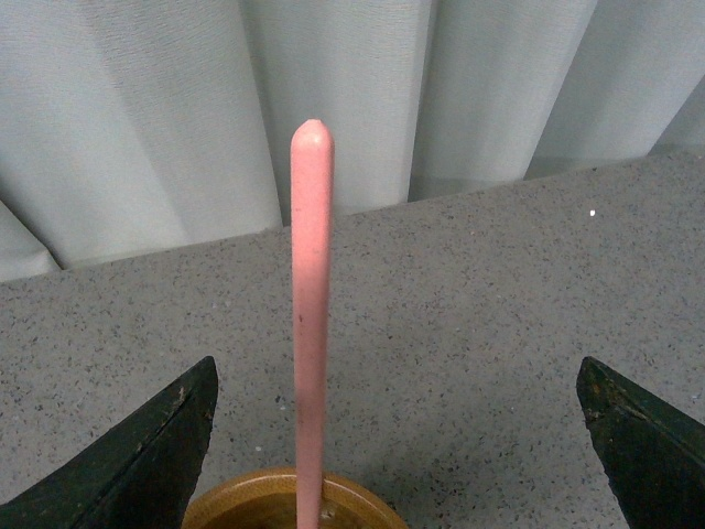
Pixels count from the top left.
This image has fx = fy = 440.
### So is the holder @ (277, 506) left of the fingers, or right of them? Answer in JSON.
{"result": "left"}

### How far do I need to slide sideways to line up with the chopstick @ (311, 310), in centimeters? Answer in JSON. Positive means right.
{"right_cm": -1.6}

